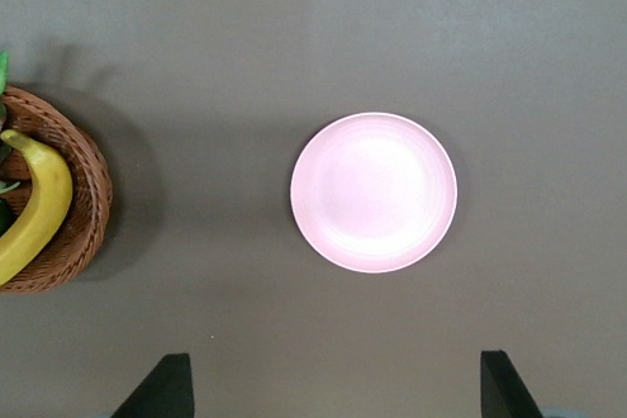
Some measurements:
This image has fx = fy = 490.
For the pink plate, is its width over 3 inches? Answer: yes
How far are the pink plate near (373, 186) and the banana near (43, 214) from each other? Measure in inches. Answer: 14.8 inches
